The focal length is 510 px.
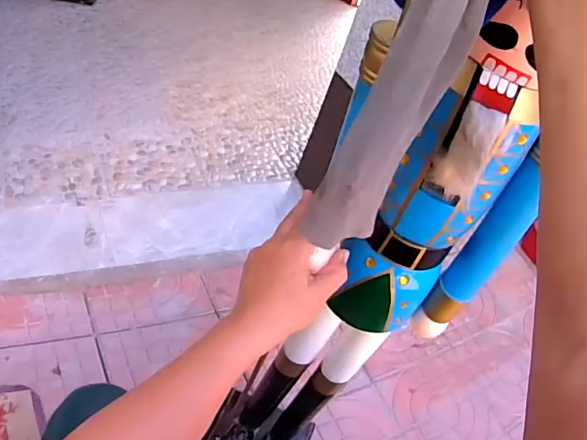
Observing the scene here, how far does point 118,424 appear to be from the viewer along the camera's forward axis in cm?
32.5

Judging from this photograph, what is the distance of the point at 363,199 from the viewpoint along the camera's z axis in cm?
35.8

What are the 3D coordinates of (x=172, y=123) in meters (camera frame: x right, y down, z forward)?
(-0.412, -0.331, 1.677)

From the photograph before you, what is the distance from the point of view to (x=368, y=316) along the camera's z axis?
0.566m

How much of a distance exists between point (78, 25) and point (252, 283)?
6.555 ft

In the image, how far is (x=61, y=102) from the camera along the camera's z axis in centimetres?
158.3

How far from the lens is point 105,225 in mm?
1279

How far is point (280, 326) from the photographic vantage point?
0.417 meters

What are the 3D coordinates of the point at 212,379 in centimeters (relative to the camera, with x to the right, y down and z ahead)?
(-6.1, 12.8, 38.7)

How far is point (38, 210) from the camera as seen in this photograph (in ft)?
4.029

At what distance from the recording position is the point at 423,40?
0.850 ft

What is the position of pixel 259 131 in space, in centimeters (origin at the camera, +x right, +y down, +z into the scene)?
(-11.9, -31.3, 178.4)

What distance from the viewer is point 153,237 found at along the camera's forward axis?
1.293 metres
